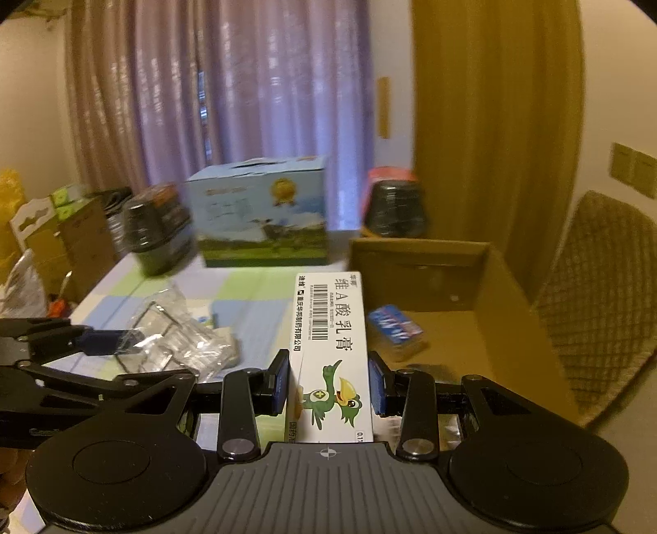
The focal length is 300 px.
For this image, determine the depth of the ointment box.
Approximately 137 mm
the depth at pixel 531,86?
Approximately 520 mm
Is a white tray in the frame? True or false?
False
